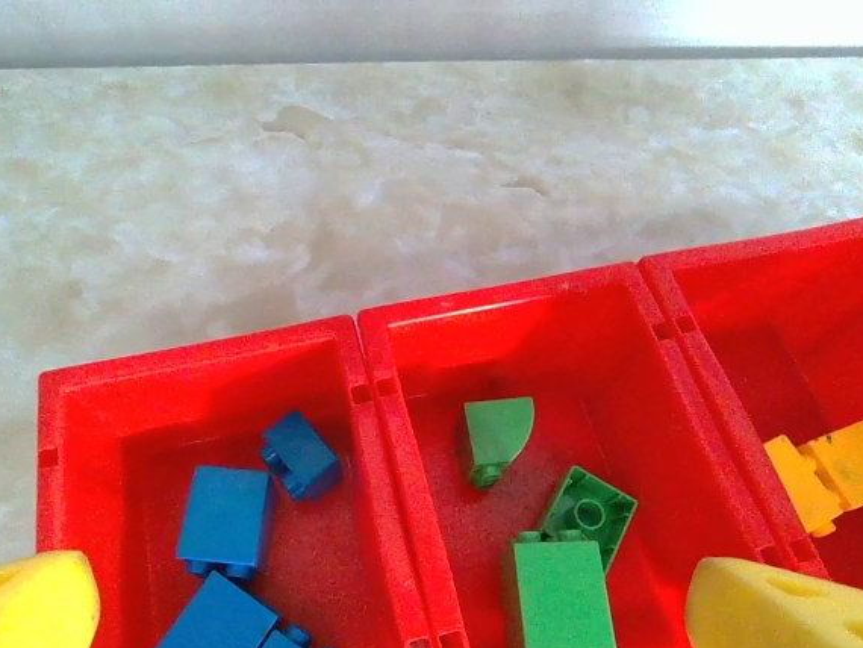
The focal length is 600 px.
Input: Quick question: the green lego near column 556, row 598 or the blue brick near column 223, row 624, which is farther from the gripper's fingertips? Return JSON.
Output: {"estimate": "blue brick"}
Input: So, the green brick near column 586, row 506 or the red tray near column 775, row 317, which would you say is closer to the gripper's fingertips? Return JSON.
Output: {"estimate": "green brick"}
